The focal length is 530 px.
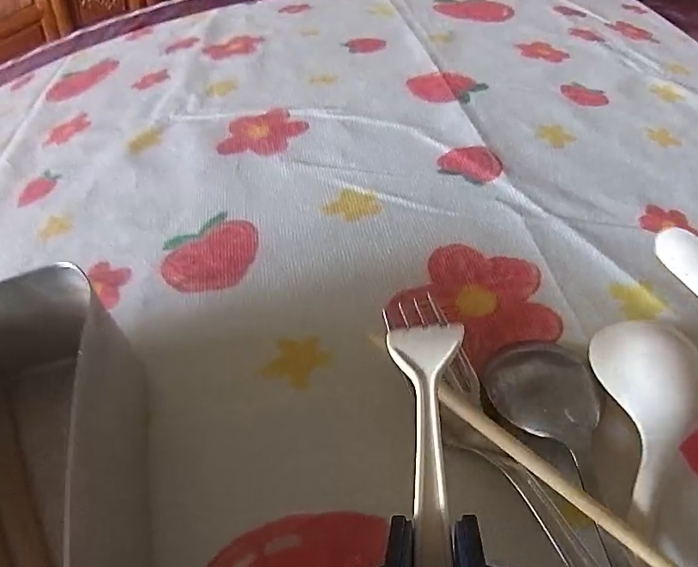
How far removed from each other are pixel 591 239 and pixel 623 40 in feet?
1.058

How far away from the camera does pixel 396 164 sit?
0.924 feet

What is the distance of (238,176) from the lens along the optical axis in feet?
0.948

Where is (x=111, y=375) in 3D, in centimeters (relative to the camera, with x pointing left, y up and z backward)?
(8.1, -2.7, -16.5)

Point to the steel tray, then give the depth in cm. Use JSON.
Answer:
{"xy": [109, 418], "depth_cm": 15.4}

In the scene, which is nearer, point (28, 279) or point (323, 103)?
point (28, 279)

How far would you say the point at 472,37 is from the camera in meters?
0.410

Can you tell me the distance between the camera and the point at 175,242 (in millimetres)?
257

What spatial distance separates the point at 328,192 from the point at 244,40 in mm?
260

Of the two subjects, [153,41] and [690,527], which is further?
[153,41]

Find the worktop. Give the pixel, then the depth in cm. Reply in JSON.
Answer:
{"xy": [282, 178], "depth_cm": 28.2}

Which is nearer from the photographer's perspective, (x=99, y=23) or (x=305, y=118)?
(x=305, y=118)

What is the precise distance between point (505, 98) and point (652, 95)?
0.415 feet

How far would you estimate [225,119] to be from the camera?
33.7 centimetres

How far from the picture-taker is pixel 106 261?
25.6cm

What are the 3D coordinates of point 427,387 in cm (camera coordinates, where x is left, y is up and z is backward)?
(-2.3, -3.0, -14.9)

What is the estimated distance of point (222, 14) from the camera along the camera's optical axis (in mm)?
512

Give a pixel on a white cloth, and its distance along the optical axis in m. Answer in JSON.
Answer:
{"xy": [282, 229], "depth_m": 0.253}

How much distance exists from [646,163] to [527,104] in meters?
0.087

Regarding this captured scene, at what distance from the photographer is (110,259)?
0.842 ft
